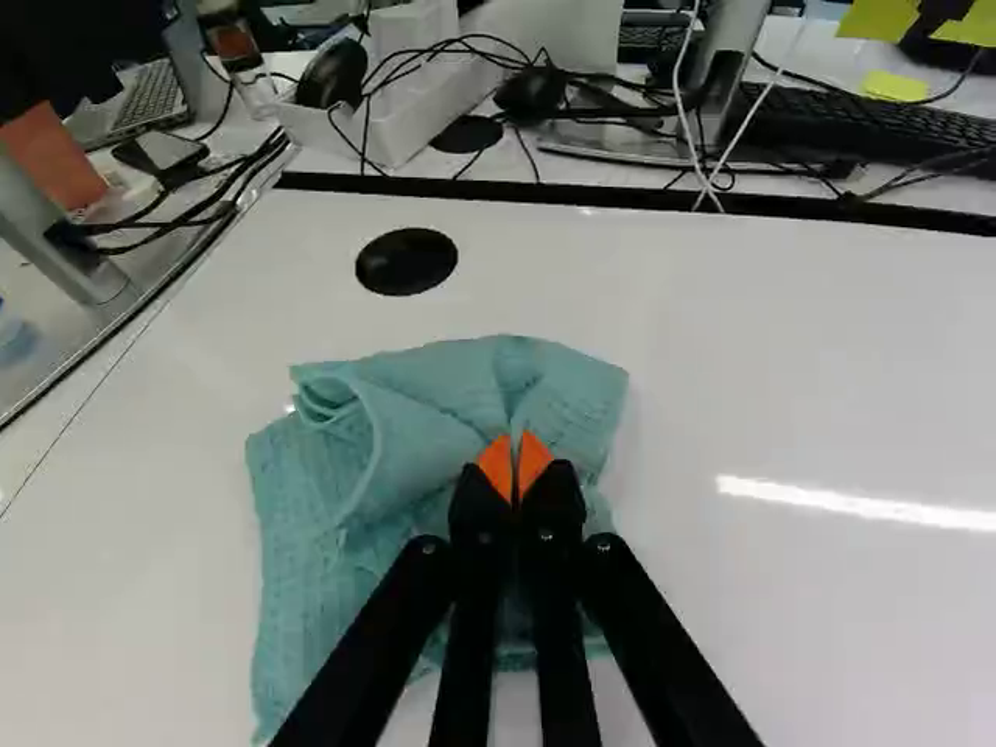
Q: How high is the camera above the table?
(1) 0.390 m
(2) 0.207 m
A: (2) 0.207 m
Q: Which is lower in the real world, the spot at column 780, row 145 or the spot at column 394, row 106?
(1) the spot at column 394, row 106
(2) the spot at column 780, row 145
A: (2) the spot at column 780, row 145
